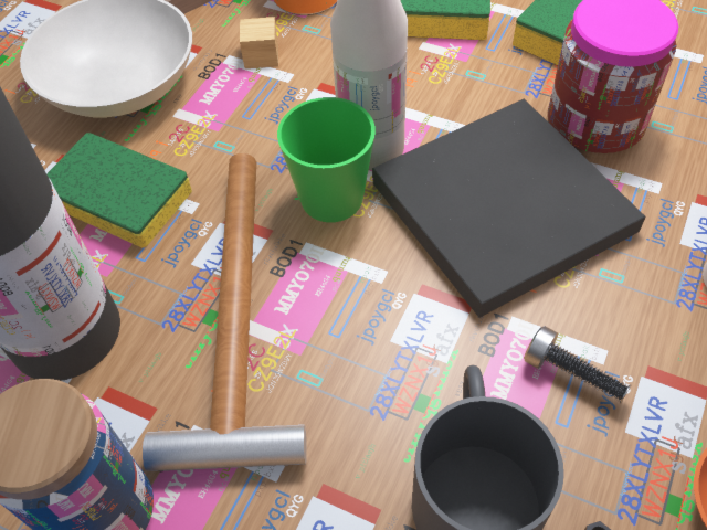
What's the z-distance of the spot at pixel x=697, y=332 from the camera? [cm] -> approx. 60.3 cm
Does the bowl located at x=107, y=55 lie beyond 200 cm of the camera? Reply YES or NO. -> NO
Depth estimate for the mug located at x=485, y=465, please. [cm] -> approx. 54.5 cm
